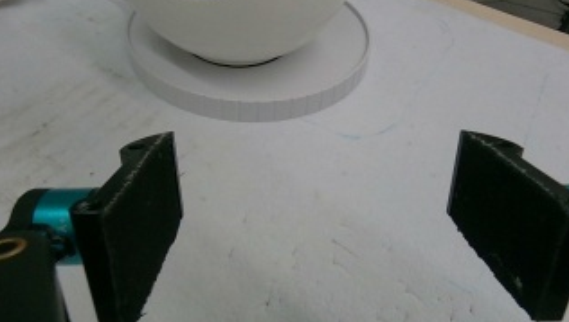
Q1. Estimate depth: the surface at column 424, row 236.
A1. 18.5 centimetres

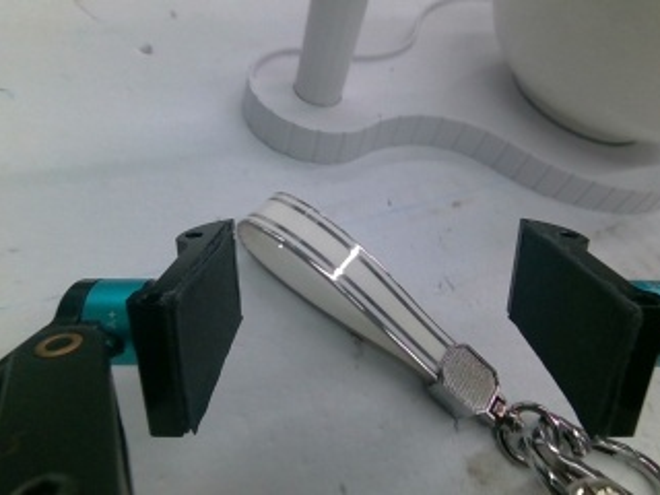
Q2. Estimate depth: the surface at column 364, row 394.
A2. 12.5 centimetres

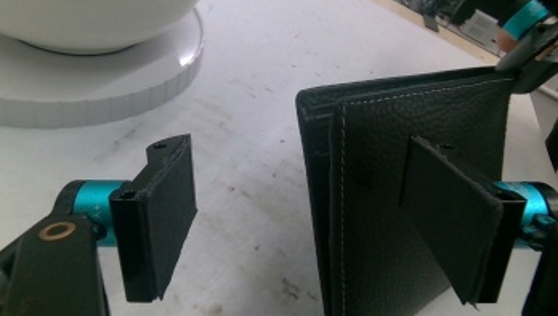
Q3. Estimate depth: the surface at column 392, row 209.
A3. 11.0 centimetres

